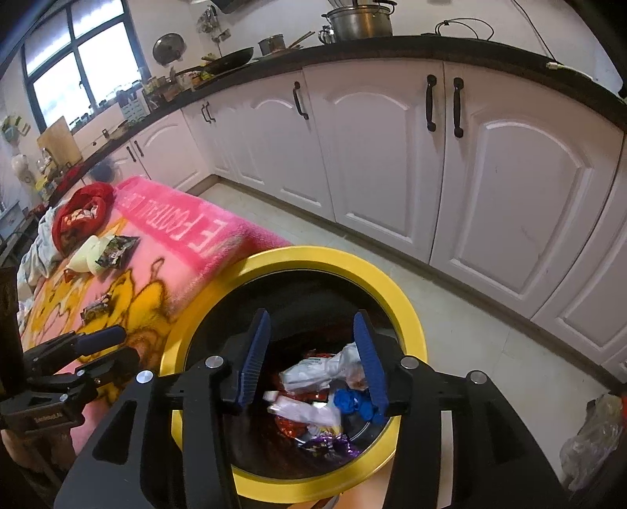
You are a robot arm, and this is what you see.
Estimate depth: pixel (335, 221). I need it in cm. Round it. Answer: 94 centimeters, roughly.
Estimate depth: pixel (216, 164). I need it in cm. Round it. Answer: 147 centimeters, roughly.
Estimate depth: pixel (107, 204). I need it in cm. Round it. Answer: 49 centimeters, roughly.
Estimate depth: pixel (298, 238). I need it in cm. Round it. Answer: 106 centimeters, roughly.
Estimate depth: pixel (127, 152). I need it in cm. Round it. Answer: 110 centimeters, roughly.
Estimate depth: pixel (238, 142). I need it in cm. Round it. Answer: 105 centimeters, roughly.
